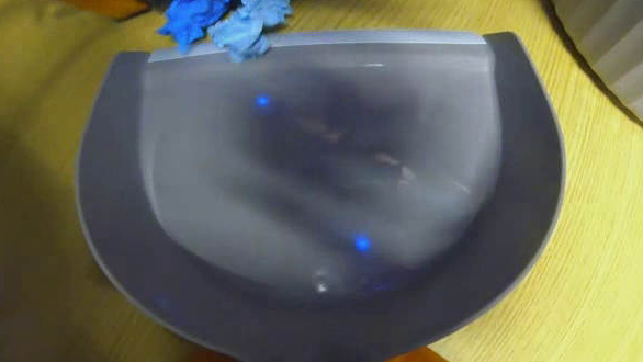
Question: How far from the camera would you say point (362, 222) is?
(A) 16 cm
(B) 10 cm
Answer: A

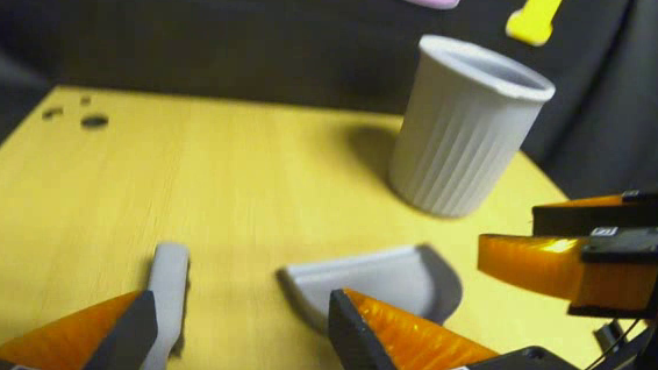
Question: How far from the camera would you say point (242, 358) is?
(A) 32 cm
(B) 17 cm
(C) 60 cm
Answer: A

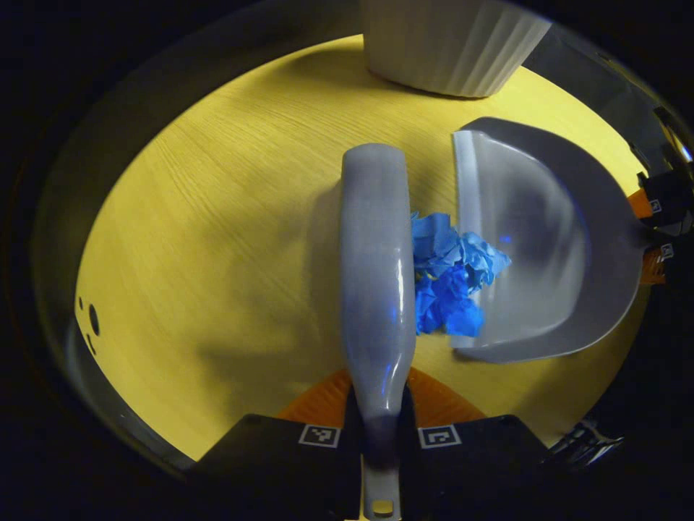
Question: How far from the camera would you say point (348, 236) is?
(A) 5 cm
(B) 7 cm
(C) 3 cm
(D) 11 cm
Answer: D

